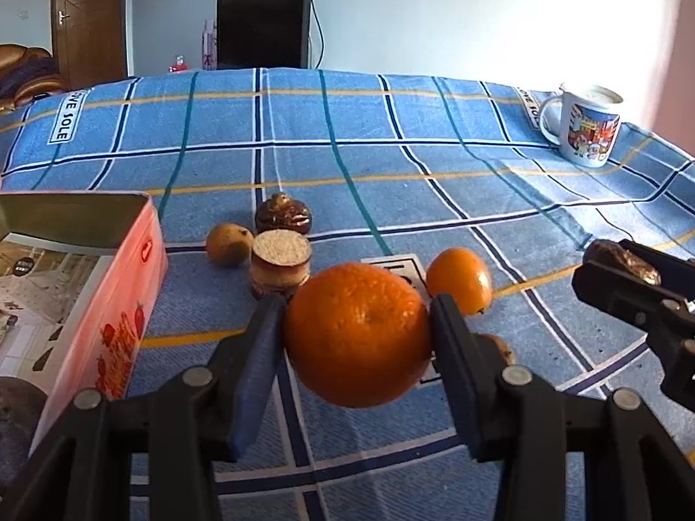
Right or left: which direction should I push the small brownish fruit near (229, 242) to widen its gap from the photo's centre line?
left
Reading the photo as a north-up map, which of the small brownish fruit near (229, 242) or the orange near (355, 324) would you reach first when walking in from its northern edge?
the small brownish fruit
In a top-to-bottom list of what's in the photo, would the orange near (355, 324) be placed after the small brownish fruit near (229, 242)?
yes
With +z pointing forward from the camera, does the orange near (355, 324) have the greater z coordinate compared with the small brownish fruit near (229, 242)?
no
